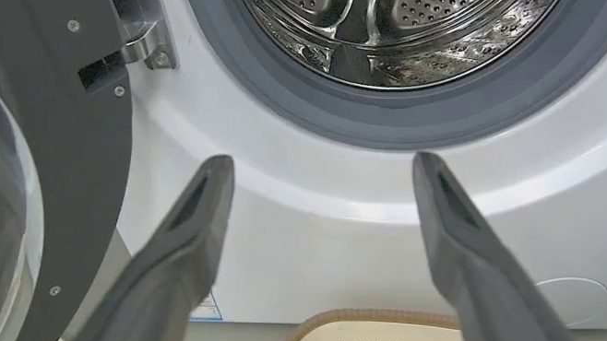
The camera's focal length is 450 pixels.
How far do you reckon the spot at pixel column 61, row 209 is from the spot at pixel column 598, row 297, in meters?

0.555 m

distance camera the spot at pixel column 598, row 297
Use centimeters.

Depth: 50.6 cm.

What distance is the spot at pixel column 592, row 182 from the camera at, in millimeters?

It's about 390 mm away.

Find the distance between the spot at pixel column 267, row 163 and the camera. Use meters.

0.447 m from the camera.

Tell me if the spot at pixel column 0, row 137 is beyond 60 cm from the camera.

no

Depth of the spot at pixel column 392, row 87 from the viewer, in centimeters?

Roughly 47.1 cm.

